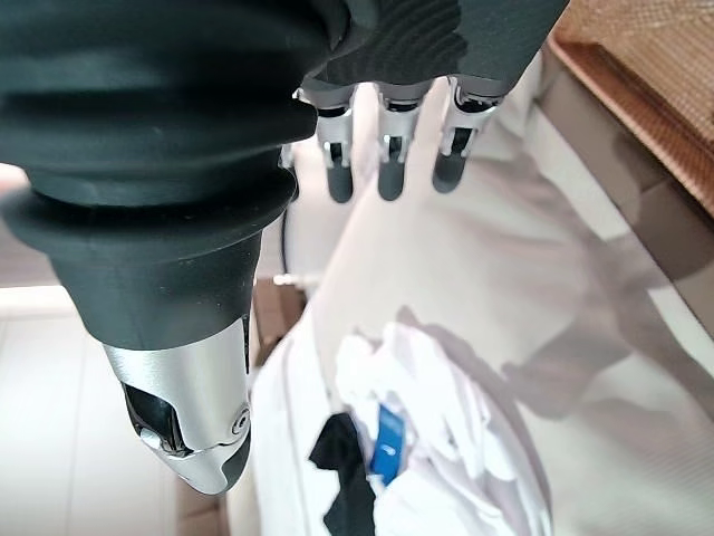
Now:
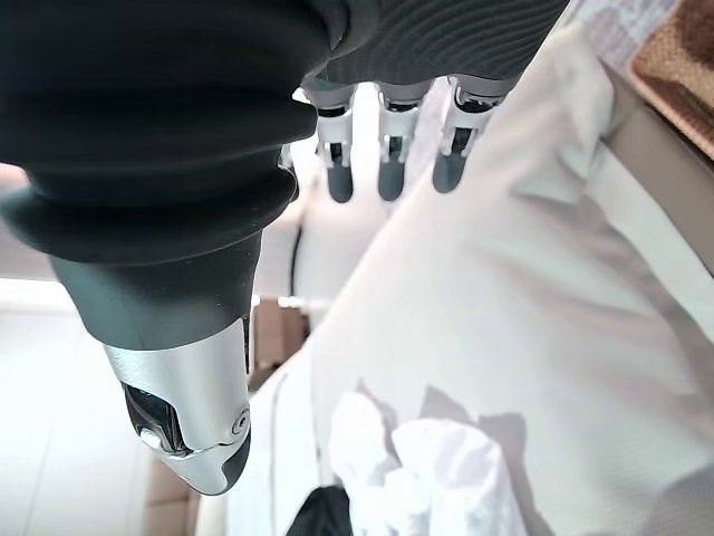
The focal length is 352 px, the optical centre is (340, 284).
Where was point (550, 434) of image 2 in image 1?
[494, 338]
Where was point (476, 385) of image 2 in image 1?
[441, 312]
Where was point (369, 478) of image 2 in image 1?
[369, 400]
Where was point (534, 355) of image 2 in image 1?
[481, 283]
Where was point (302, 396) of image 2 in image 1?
[308, 353]
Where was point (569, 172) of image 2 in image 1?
[508, 133]
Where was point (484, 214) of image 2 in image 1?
hidden
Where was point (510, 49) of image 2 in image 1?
on the gripper
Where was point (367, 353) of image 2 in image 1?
[358, 304]
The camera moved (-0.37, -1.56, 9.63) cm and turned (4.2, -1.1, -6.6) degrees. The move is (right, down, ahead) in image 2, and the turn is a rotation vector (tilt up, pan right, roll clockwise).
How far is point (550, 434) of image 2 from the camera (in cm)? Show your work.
Same point in image 1: (494, 338)
Lens distortion: small
Without the rotation = (494, 338) rotated by (-4.2, 1.1, 6.6) degrees = (496, 384)
Disparity in x = 496 - 550 = -54 px
Pixels from centre = 496 - 340 = 156 px
Depth = (focal length * move right - pixels from centre * move ahead) / disparity = (352 * (-0.37) - 156 * 9.63) / (-54) = (-130.24 - 1502.28) / (-54) = -1632.52 / (-54) = 30.2 cm
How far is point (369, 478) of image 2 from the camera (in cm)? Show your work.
Same point in image 1: (369, 400)
Lens distortion: small
Without the rotation = (369, 400) rotated by (-4.2, 1.1, 6.6) degrees = (361, 433)
Disparity in y = 433 - 478 = -45 px
Pixels from centre = 433 - 284 = 149 px
Depth = (focal length * move down - pixels from centre * move ahead) / disparity = (352 * (-1.56) - 149 * 9.63) / (-45) = (-549.12 - 1434.87) / (-45) = -1983.99 / (-45) = 44.1 cm
